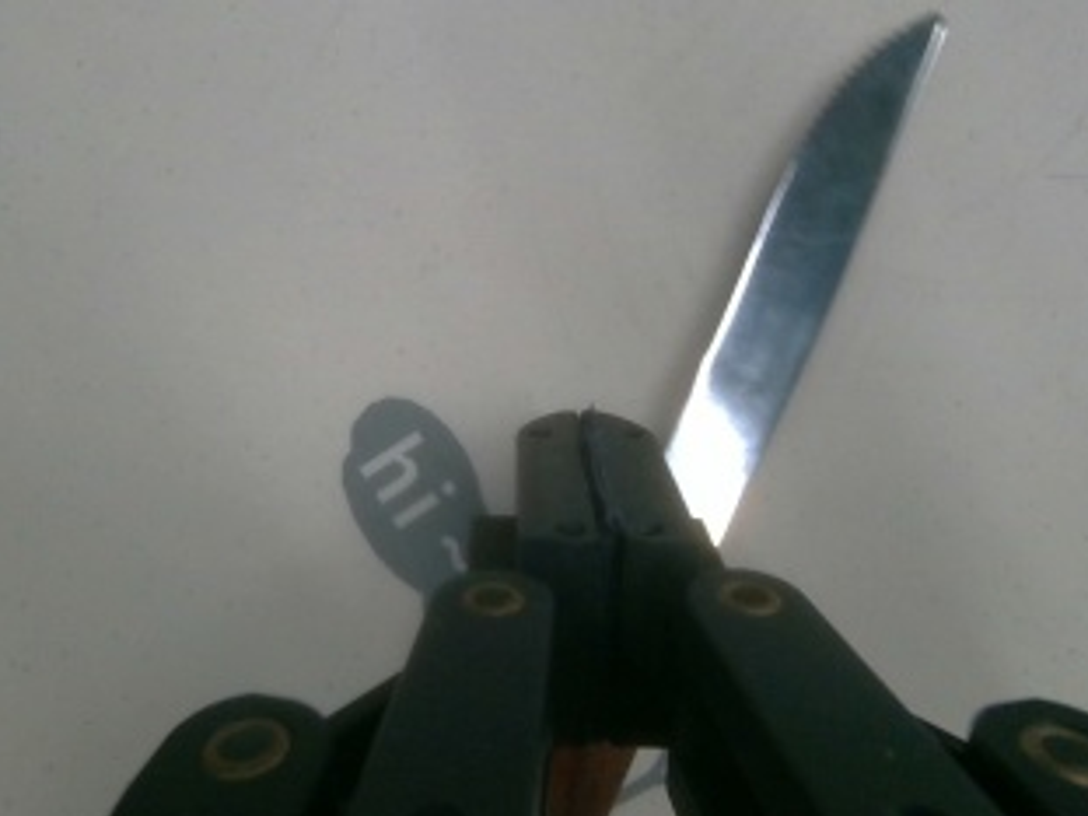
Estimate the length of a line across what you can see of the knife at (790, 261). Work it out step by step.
True span ≈ 1.6 cm
Edge pixels: (754, 246), (841, 283)
Span in the image = sqrt((841 - 754)^2 + (283 - 246)^2) = 95 px
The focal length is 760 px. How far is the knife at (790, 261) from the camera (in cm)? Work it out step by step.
Depth = focal length * true span / span in the image = 760 * 1.6 / 95 = 12.8 cm
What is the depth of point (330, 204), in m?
0.115
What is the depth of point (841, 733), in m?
0.054
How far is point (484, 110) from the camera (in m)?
0.119
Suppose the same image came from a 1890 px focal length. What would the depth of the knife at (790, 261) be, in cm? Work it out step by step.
Depth = focal length * true span / span in the image = 1890 * 1.6 / 95 = 31.8 cm
